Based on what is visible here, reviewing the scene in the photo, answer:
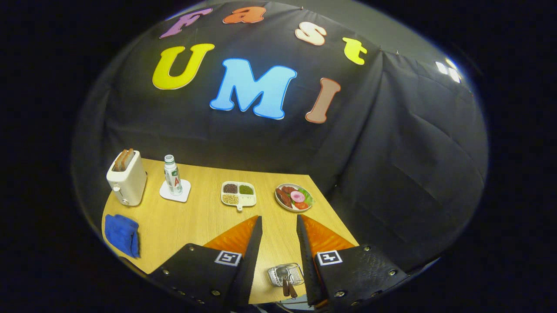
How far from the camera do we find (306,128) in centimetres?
71.6

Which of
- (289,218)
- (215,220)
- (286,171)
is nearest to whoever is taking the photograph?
(215,220)

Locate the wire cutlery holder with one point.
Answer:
[285,274]

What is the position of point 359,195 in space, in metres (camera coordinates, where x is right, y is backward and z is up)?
(0.543, -0.855, -0.299)

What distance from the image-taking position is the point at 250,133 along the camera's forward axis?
650 millimetres

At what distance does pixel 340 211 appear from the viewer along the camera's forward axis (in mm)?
938

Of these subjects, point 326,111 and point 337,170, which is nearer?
point 326,111

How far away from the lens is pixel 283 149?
2.511ft

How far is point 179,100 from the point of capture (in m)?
0.433

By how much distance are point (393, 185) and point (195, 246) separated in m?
0.960

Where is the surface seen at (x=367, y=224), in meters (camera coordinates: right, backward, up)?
(0.602, -0.740, -0.537)

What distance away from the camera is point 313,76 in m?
0.535

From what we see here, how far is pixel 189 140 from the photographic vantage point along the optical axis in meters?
0.566

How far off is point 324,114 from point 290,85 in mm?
255

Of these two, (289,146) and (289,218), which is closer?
(289,218)

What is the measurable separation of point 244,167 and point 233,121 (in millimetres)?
342

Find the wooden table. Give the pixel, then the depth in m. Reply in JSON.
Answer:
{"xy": [204, 221], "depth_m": 0.415}

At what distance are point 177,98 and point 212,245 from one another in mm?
658

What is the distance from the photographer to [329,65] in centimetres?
50.9
